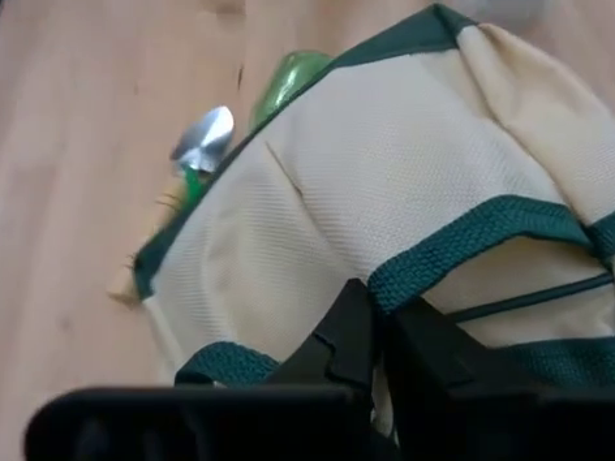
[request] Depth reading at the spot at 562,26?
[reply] Approx. 39.8 cm
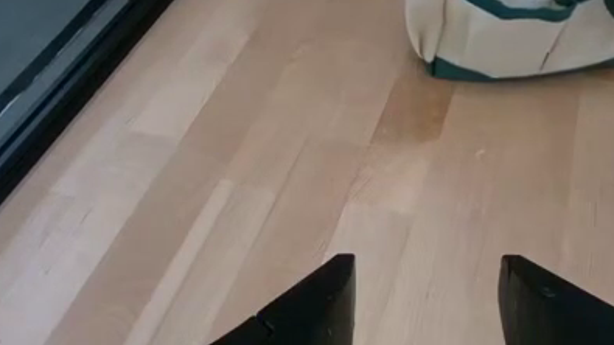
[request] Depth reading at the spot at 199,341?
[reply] Approx. 30.1 cm
